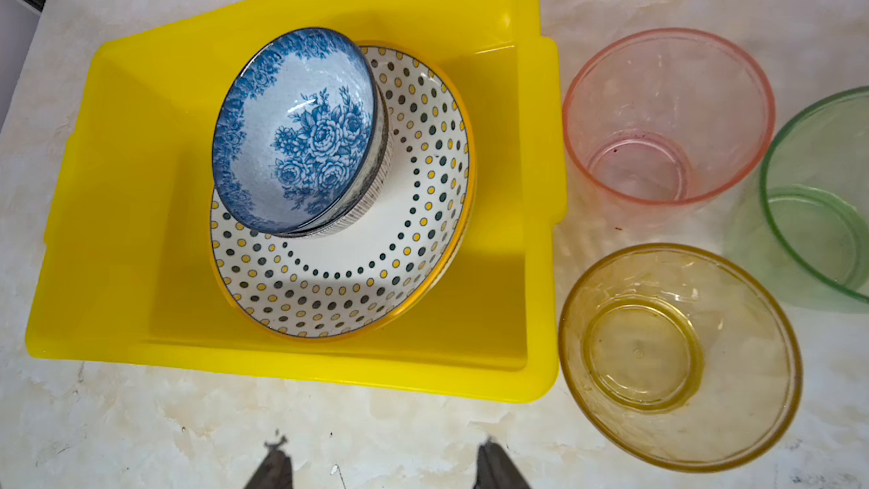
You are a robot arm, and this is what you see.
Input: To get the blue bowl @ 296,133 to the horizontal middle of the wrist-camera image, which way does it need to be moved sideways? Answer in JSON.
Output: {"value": "right"}
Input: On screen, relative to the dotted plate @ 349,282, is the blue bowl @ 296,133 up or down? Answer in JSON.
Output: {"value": "up"}
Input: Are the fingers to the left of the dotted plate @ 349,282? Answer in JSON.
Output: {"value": false}
